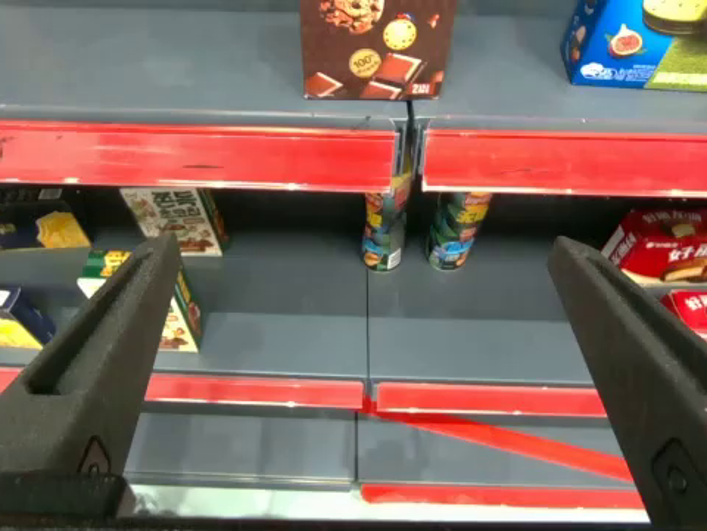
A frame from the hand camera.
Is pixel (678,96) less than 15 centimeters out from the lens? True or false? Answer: false
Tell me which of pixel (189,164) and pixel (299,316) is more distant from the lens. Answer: pixel (299,316)
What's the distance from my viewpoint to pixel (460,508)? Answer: 98.0 centimeters
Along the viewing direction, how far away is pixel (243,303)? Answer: 68.4 centimeters
